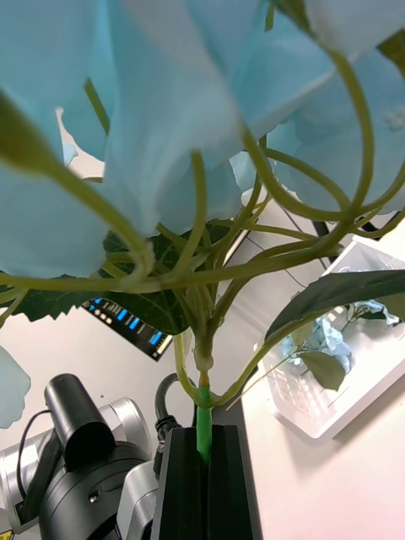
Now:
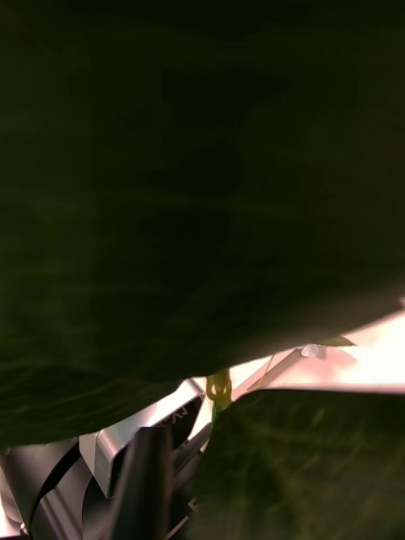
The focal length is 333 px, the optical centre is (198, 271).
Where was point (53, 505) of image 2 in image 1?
out of view
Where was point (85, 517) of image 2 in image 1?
out of view
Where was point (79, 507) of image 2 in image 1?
out of view
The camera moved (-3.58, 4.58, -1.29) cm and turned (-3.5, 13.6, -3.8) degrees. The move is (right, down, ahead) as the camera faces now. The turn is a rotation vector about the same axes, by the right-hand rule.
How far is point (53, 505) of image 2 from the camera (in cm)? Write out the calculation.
In image 1: out of view, so can't triangulate
Depth by eye ≈ 16.0 cm
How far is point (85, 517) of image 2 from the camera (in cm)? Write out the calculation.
In image 1: out of view, so can't triangulate
Depth by eye ≈ 15.2 cm
